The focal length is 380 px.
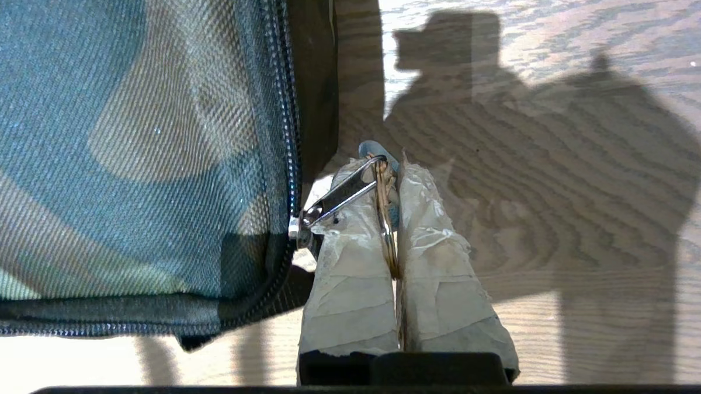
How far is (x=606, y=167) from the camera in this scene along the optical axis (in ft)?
0.874

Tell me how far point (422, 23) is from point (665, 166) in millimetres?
199

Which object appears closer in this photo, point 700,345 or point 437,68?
point 437,68

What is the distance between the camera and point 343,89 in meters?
0.258

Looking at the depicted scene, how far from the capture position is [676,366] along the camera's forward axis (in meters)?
0.323

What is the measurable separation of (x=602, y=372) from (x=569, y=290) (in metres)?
0.095

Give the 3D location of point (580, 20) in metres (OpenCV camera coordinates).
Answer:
(0.145, -0.111, 0.237)

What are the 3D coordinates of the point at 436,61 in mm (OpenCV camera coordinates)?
(57, -89, 249)

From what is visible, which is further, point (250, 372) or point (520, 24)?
point (250, 372)

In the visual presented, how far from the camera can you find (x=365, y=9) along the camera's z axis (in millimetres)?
240

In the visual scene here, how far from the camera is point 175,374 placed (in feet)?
1.165

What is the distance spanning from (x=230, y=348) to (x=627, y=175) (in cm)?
34.8

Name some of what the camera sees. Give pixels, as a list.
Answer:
- slider [297,227]

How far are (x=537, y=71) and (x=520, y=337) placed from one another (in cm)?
21.5

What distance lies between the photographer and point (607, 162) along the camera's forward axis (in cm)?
26.5

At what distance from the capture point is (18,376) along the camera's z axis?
1.206 feet

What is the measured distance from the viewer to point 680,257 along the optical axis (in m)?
0.287
